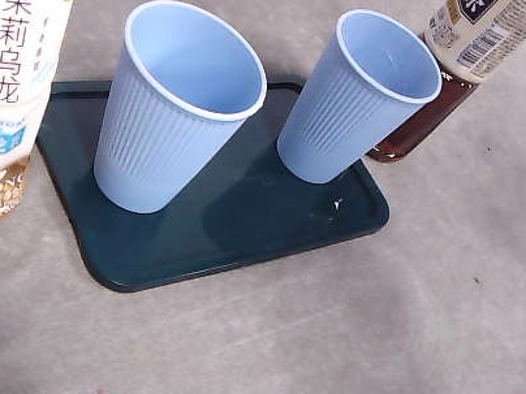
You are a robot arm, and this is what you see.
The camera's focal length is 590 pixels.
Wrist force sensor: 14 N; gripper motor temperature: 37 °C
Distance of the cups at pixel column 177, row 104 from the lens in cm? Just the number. 29.4
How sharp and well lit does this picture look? Evenly lit, but slightly soft and grainy
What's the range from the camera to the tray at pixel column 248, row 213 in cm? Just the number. 43.0
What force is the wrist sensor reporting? 14 N
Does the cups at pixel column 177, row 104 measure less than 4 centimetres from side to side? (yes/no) No.
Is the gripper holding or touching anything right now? No gripper is visible in the photo, and nothing appears to be held.
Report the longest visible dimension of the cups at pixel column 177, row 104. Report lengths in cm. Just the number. 12.2
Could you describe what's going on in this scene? Two light blue ribbed cups stand on a dark tray with rounded corners, which rests on a plain grey surface. Parts of two packaged items show at the edges: one with Chinese writing on the left, and one with a barcode label and a dark brown lower part at the upper right.
